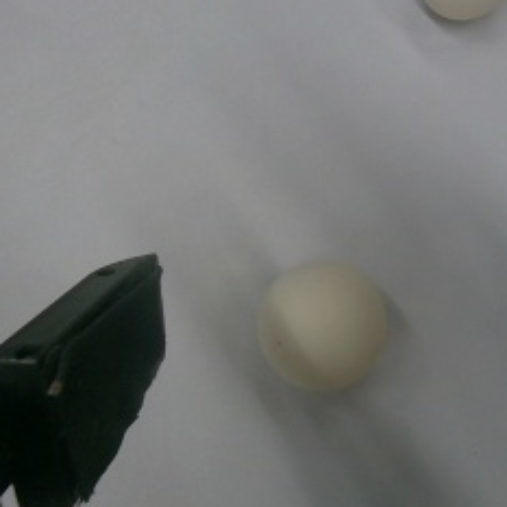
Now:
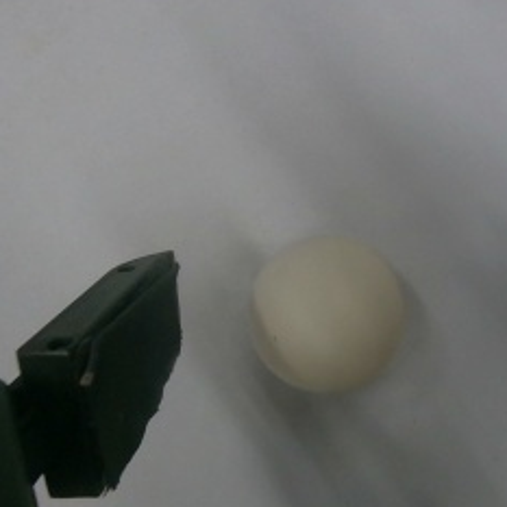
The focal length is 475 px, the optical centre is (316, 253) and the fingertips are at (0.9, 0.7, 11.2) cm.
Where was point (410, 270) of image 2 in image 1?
[394, 289]
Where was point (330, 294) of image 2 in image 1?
[324, 305]
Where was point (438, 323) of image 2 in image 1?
[423, 335]
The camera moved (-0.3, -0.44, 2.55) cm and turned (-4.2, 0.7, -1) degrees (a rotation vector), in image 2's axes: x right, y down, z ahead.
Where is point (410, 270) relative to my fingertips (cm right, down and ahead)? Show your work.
Same point in image 1: (394, 289)
Lens distortion: small
With the camera's turn undone = (394, 289) rotated by (4.2, -0.7, 1) degrees = (387, 255)
Disparity in x = 387 − 410 = -23 px
Pixels from centre = 387 − 316 = 71 px
Depth = (focal length × move right − pixels from centre × move ahead) ÷ disparity = (475 × (-0.3) − 71 × 2.55) ÷ (-23) = (-142.5 − 181.05) ÷ (-23) = -323.55 ÷ (-23) = 14.1 cm
Right of the camera = (x − centre x) × depth ÷ focal length = (410 − 316) × 14.1 ÷ 475 = 2.8 cm
Down from the camera = (y − centre y) × depth ÷ focal length = (270 − 253) × 14.1 ÷ 475 = 0.5 cm
Offset = (right, down, depth) − fingertips = (2.8, 0.5, 14.1) − (0.9, 0.7, 11.2) = (1.9, -0.2, 2.9) cm
Between the fingers? no
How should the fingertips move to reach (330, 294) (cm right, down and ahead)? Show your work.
Same point in image 1: (324, 305)
Lens distortion: small
With the camera's turn undone = (324, 305) rotated by (4.2, -0.7, 1) degrees = (318, 270)
Disparity in y = 270 − 294 = -24 px
Pixels from centre = 270 − 253 = 17 px
Depth = (focal length × move down − pixels from centre × move ahead) ÷ disparity = (475 × (-0.44) − 17 × 2.55) ÷ (-24) = (-209 − 43.35) ÷ (-24) = -252.35 ÷ (-24) = 10.5 cm
Right of the camera = (x − centre x) × depth ÷ focal length = (330 − 316) × 10.5 ÷ 475 = 0.3 cm
Down from the camera = (y − centre y) × depth ÷ focal length = (294 − 253) × 10.5 ÷ 475 = 0.9 cm
Offset = (right, down, depth) − fingertips = (0.3, 0.9, 10.5) − (0.9, 0.7, 11.2) = (-0.6, 0.2, -0.7) cm
Between the fingers? yes
